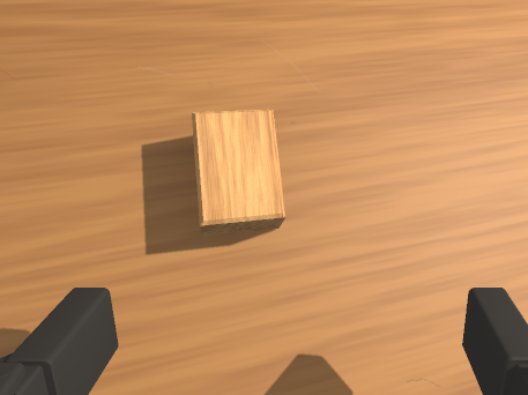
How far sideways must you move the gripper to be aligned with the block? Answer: 2.0 centimetres to the left
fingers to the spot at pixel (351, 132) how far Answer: 9.2 centimetres
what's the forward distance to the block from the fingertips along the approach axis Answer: 3.7 centimetres
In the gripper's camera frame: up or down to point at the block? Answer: up
